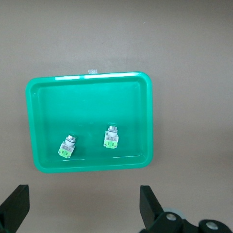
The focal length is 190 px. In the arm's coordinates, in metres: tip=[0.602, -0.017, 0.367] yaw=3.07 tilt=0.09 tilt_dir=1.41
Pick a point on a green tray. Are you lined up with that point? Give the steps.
Green tray: pixel (86, 106)
Where the gripper would land: (94, 117)
Error right in the picture ≈ -0.023 m
Error up in the picture ≈ 0.029 m
Picture right, in the arm's axes = (cos(yaw), sin(yaw)) = (cos(3.07), sin(3.07)) = (-0.997, 0.072)
Picture up, in the arm's axes = (-sin(yaw), cos(yaw)) = (-0.072, -0.997)
Move = error right × picture right + error up × picture up = -0.023 × (-0.997, 0.072) + 0.029 × (-0.072, -0.997) = (0.021, -0.031) m
New position = tip + move = (0.602, -0.017) + (0.021, -0.031) = (0.623, -0.048) m
Distance to move = √(0.021² + (-0.031)²) = 0.037 m
Lined up (within 0.02 m)? 0.037 ≥ 0.02, so no
